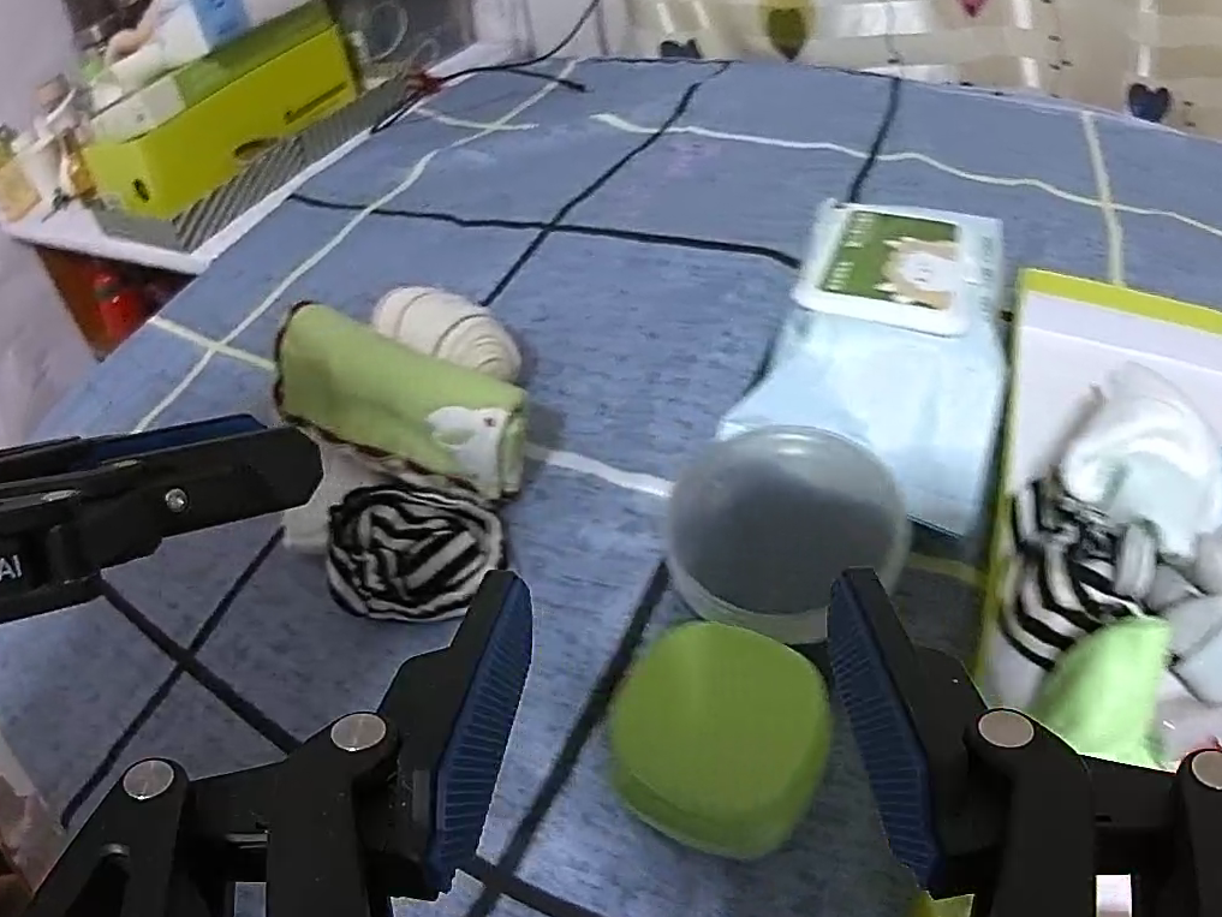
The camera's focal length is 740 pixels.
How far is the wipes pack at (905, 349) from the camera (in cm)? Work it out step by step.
Real size ≈ 8.0 cm
Endpoints: (793, 300), (1003, 392)
Apparent size = sqrt((1003 - 793)^2 + (392 - 300)^2) = 229 px
Distance from the camera = focal length * real size / apparent size = 740 * 8.0 / 229 = 25.9 cm
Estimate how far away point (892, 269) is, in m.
0.264
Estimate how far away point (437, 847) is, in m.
0.065
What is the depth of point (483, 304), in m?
0.400
